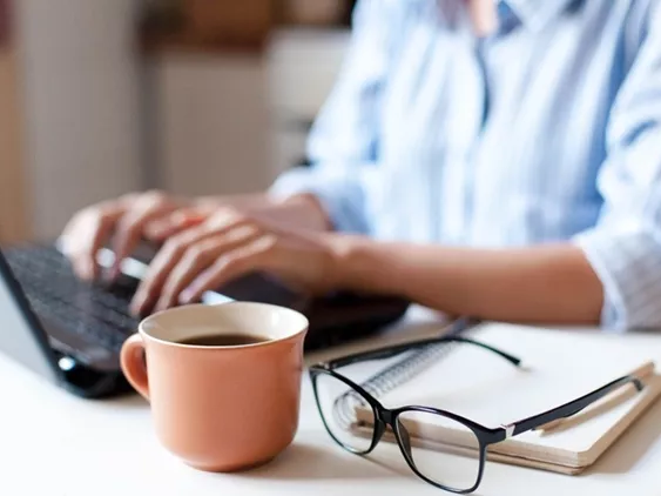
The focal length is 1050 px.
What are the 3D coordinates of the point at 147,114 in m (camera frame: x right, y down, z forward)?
(-0.53, -0.39, 3.05)

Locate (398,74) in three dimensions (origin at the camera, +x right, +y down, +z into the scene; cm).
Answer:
(8, -20, 121)

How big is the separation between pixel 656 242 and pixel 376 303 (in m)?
0.25

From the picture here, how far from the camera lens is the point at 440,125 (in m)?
1.15

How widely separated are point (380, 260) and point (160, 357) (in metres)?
0.36

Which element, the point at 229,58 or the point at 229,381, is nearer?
the point at 229,381

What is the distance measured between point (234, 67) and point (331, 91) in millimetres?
450

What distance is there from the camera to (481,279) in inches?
35.4

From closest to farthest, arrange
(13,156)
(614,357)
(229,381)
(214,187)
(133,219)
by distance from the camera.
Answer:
(229,381) < (614,357) < (133,219) < (13,156) < (214,187)

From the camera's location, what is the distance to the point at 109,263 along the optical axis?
99 centimetres

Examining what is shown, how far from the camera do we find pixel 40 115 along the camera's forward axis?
8.85ft

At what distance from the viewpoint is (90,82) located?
286cm

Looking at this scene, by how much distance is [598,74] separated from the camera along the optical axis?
102 cm

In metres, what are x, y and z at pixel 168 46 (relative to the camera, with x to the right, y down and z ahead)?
(-0.45, -0.56, 2.93)

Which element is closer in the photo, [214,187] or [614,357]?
[614,357]

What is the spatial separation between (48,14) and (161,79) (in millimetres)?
396

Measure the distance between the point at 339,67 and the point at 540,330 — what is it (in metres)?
1.74

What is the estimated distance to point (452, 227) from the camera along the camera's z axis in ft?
3.76

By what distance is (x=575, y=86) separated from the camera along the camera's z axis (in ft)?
3.40

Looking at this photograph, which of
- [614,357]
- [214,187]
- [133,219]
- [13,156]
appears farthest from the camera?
[214,187]

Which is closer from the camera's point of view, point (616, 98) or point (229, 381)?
point (229, 381)

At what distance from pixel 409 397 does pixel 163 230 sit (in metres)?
0.37

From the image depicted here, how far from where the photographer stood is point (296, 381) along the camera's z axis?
60cm
